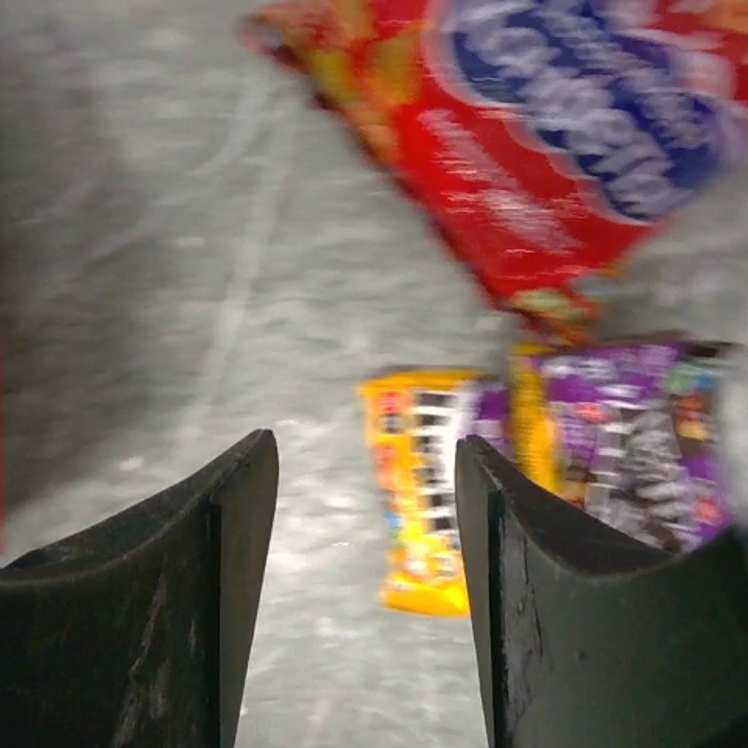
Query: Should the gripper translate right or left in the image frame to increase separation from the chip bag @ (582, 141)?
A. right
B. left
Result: B. left
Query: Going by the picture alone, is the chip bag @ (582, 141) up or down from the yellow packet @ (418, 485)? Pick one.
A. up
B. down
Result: A. up
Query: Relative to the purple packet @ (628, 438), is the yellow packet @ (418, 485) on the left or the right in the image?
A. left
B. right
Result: A. left
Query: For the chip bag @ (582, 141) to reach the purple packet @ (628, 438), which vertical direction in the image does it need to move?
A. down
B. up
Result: A. down
